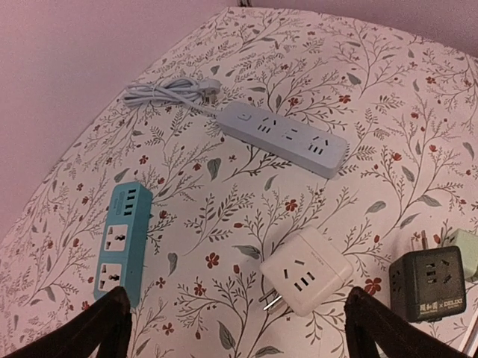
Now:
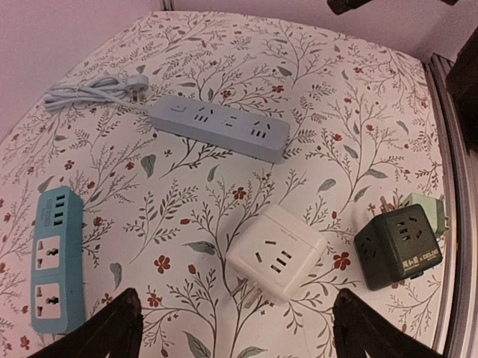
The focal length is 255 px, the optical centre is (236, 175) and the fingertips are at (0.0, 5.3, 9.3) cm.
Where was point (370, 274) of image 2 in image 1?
[393, 306]
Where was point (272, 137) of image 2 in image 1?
[328, 154]
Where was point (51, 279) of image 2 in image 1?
[115, 260]
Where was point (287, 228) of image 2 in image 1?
[317, 252]
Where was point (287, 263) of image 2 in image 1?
[309, 283]
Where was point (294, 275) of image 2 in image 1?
[313, 296]
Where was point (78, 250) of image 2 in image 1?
[143, 237]
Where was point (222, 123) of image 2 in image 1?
[283, 135]
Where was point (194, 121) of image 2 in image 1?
[257, 132]
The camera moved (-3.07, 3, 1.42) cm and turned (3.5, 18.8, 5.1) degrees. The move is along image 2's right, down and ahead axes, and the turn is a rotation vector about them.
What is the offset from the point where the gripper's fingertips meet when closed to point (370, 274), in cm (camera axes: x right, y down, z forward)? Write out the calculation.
Same point in image 1: (393, 306)
Lens distortion: too large to triangulate
Depth by eye ≈ 19.1 cm
Right of the camera ≈ 11.7 cm
Down from the camera ≈ 8.8 cm
Offset = (right, down, depth) − fingertips = (11.7, 8.8, 19.1) − (0.0, 5.3, 9.3) = (11.7, 3.5, 9.8) cm
Between the fingers? no
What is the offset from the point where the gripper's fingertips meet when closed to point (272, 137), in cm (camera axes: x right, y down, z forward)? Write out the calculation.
Same point in image 1: (328, 154)
Lens distortion: too large to triangulate
Depth by eye ≈ 26.7 cm
Right of the camera = (x − centre x) × depth / focal length = (272 − 236) × 26.7 / 255 = 3.8 cm
Down from the camera = (y − centre y) × depth / focal length = (137 − 175) × 26.7 / 255 = -4.0 cm
Offset = (right, down, depth) − fingertips = (3.8, -4.0, 26.7) − (0.0, 5.3, 9.3) = (3.8, -9.3, 17.4) cm
Between the fingers? no
